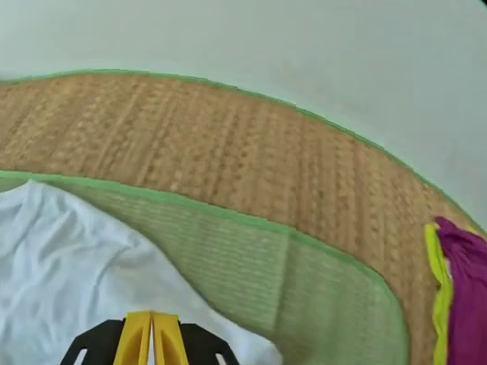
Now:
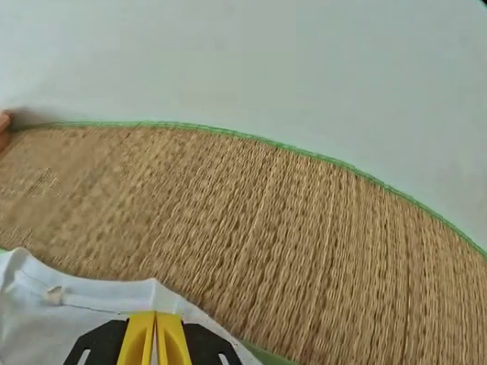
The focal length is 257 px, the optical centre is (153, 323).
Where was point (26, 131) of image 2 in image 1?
out of view
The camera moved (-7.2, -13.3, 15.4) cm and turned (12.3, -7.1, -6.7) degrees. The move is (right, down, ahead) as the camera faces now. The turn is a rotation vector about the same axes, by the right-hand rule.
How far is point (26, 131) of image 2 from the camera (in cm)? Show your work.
In image 1: out of view, so can't triangulate
Estimated depth ≈ 40.2 cm
